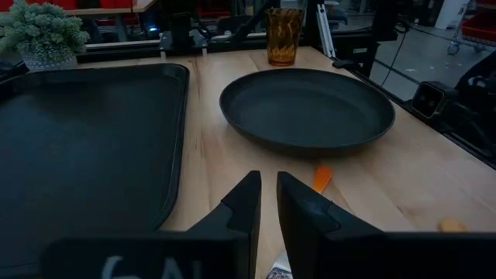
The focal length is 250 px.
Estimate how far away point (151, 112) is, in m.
0.422
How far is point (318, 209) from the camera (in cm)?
7.0
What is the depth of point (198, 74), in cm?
56.8
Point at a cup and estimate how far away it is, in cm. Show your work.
Location: (284, 18)
Opposite edges: (267, 37), (298, 37)
Span in the image = 298 - 267 = 31 px
Actual span ~ 7.3 cm
Depth = focal length * actual span / span in the image = 250 * 7.3 / 31 = 58.9 cm
